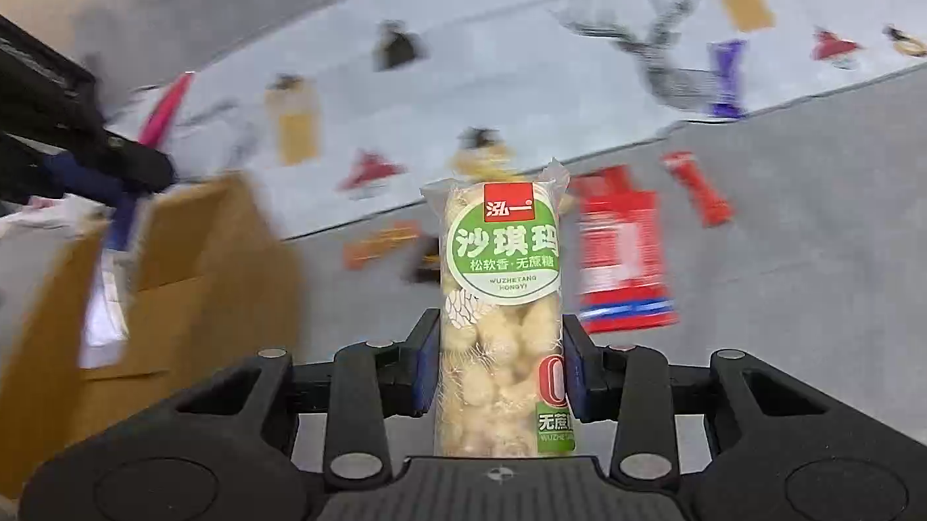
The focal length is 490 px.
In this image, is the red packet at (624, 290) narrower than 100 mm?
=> yes
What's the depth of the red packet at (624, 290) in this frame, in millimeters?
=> 357 mm
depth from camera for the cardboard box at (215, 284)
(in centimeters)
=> 31.1 cm
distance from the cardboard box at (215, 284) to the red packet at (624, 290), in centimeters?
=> 30.3 cm
